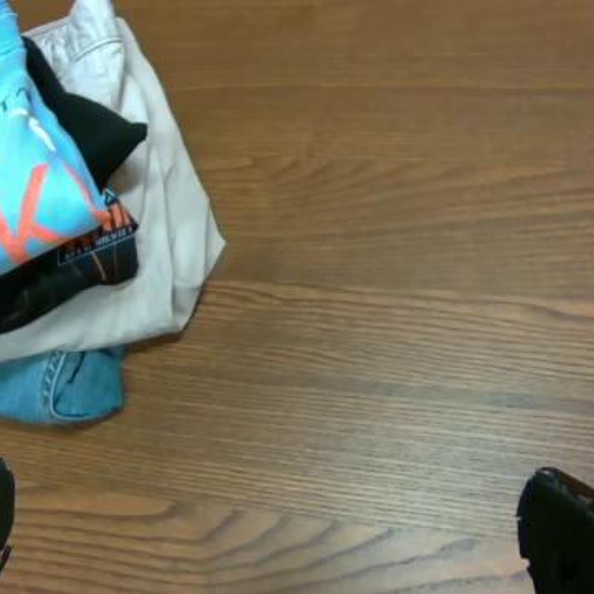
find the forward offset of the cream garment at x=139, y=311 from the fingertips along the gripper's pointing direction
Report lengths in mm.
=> 246 millimeters from the fingertips.
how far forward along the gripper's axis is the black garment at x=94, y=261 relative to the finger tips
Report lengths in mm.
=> 235 millimeters along the approach axis.
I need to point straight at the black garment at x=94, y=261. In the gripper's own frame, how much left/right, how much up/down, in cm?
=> Shift 10.8 centimeters left and 5.2 centimeters down.
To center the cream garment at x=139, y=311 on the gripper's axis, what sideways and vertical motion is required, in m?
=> It's 0.087 meters left and 0.092 meters down.
